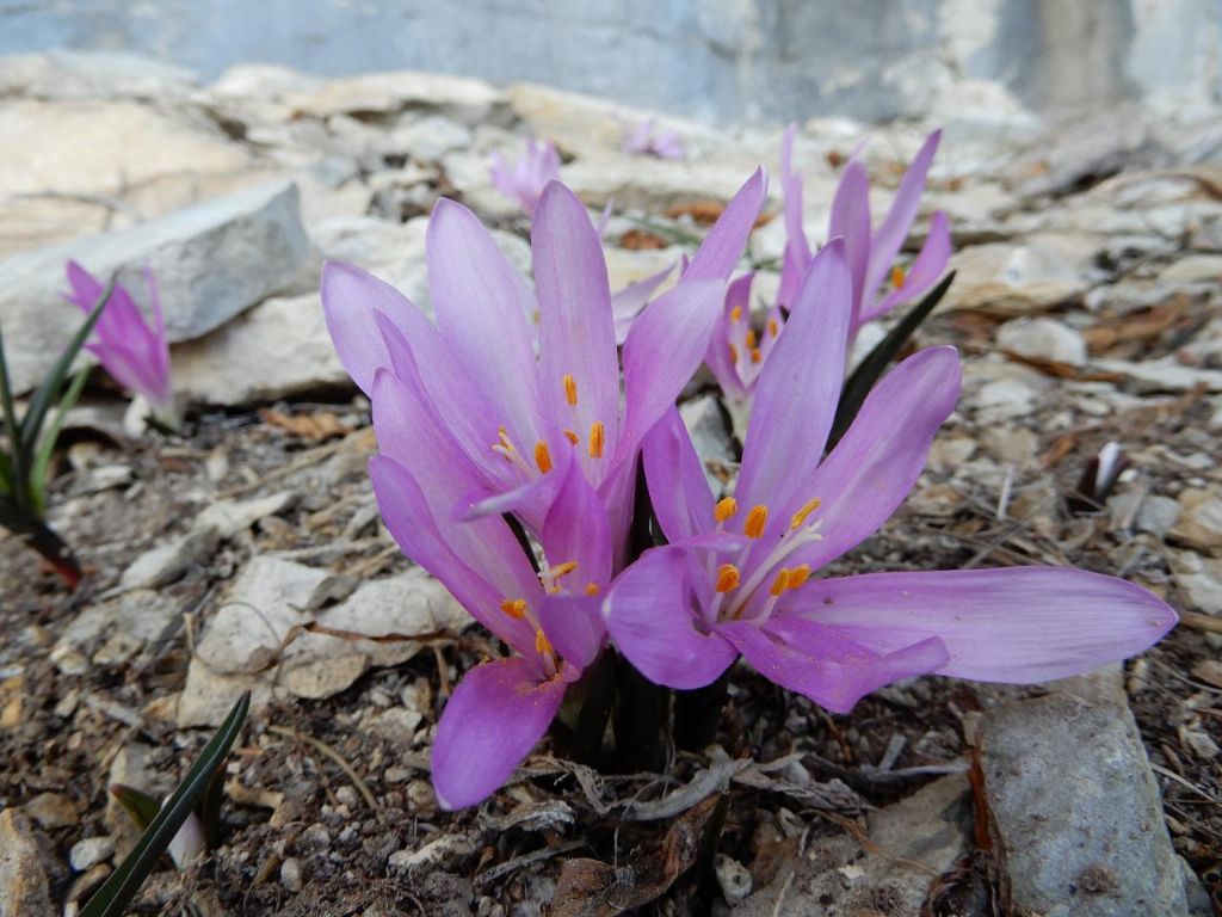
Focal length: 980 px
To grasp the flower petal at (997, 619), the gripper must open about 0.009 m.
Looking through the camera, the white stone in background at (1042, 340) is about 0.241 m away.
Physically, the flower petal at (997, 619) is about 0.034 m in length.
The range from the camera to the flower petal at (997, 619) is 0.087 m.
